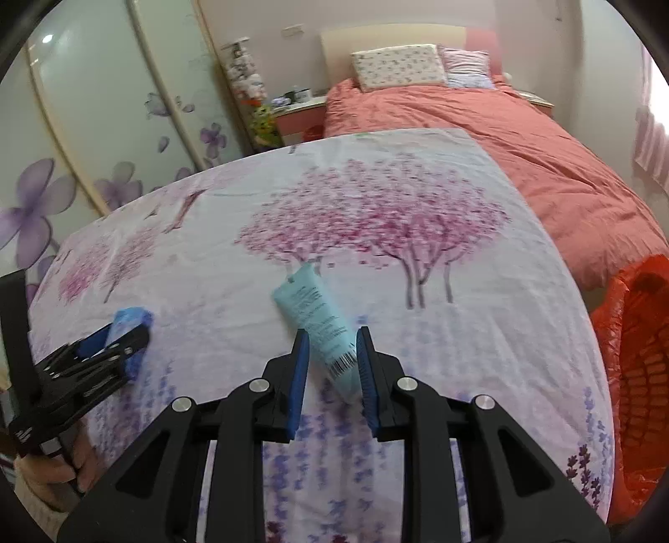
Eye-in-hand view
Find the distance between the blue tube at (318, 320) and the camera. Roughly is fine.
15 centimeters

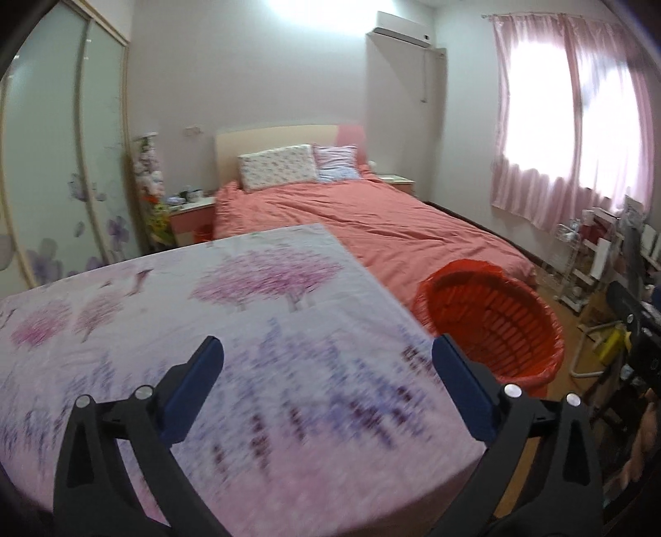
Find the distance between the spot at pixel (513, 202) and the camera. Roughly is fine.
202 centimeters

